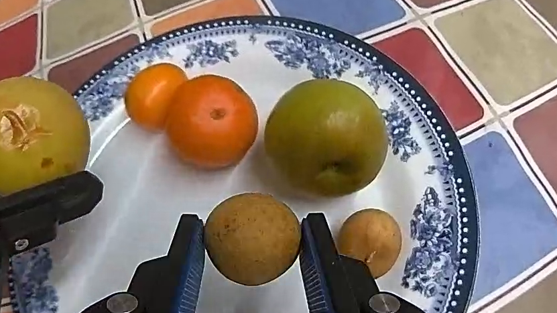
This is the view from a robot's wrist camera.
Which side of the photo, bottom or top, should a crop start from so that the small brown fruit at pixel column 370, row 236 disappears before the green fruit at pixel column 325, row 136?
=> bottom
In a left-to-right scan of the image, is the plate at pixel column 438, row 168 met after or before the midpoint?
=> after
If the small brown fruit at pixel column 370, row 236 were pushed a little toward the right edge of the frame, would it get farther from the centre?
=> yes
